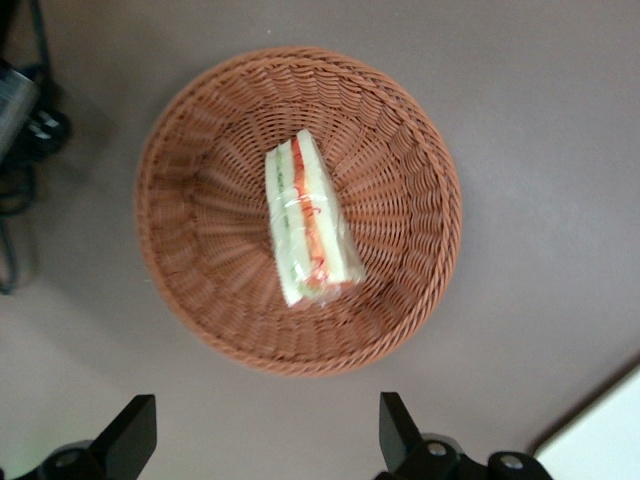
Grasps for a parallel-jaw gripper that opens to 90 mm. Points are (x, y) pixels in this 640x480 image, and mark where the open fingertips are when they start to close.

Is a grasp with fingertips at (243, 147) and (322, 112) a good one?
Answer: No

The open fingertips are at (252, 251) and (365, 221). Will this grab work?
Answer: Yes

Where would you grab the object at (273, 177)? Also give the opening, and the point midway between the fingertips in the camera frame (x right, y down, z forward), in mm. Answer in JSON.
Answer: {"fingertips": [[262, 253], [351, 218]], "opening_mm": 73, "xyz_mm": [-13, -7, 289]}

